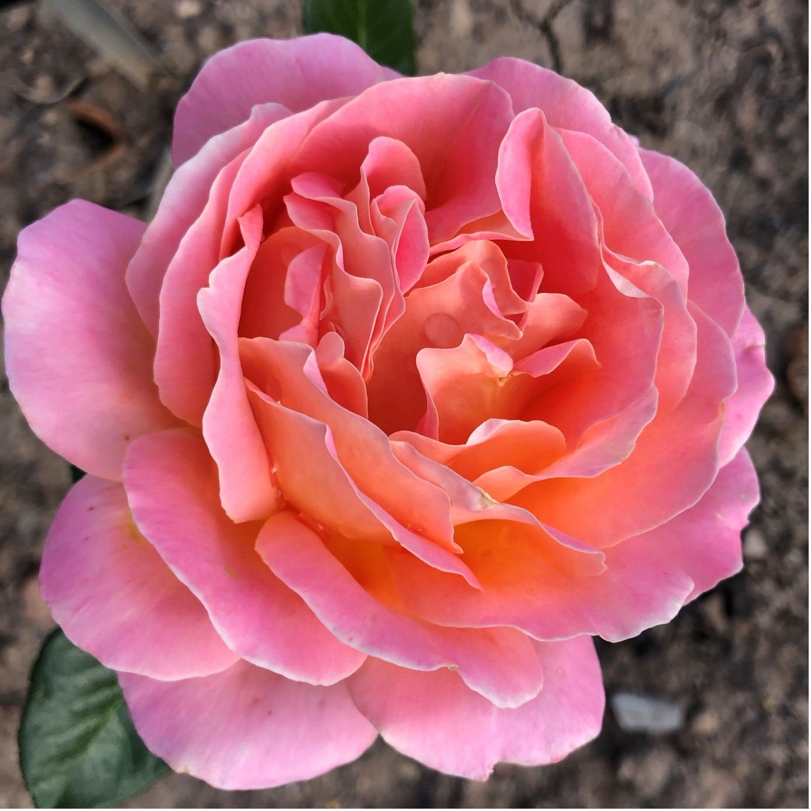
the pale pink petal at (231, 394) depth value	0.133 meters
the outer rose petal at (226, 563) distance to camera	0.142 meters
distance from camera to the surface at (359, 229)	0.140 meters
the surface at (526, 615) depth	0.144 meters
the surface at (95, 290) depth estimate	0.148 meters
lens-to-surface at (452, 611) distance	0.143 meters
